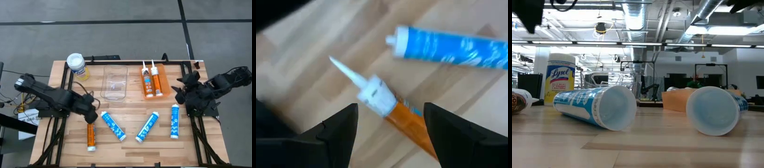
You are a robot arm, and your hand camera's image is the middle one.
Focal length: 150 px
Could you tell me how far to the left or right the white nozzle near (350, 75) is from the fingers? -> 0.059 m left, approximately.
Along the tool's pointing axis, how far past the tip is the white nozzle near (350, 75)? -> 0.156 m more.
